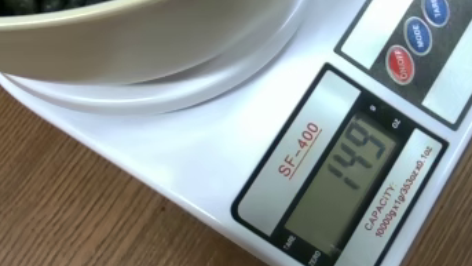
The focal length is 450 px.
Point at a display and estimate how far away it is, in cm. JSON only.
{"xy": [355, 160], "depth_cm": 16.4}
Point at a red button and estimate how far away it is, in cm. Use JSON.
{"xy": [402, 66], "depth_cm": 17.1}
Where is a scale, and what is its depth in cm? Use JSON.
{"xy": [307, 155], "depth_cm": 16.2}
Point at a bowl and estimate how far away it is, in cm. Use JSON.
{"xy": [132, 39], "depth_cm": 9.5}
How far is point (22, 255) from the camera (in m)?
0.176
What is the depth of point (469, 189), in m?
0.182
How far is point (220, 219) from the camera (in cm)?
15.6
